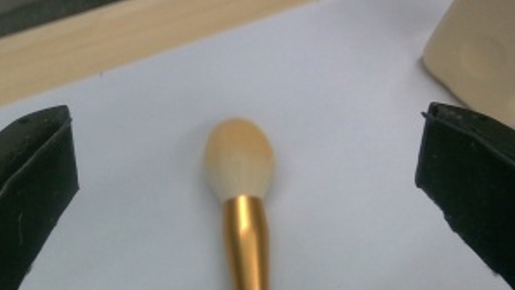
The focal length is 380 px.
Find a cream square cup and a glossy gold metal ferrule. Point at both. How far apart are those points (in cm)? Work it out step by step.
Cream square cup: at (500, 47), depth ≈ 22.5 cm
Glossy gold metal ferrule: at (246, 223), depth ≈ 19.3 cm
Gap across the image ≈ 18.3 cm
Depth gap = 22.5 - 19.3 = 3.2 cm
Total distance = √(gap across the image² + depth gap²) = √(18.3² + 3.2²) = 18.6 cm
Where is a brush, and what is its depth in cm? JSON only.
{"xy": [237, 152], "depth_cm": 20.6}
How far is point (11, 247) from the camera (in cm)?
6.6
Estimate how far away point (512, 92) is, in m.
0.231
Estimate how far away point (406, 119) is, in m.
0.262
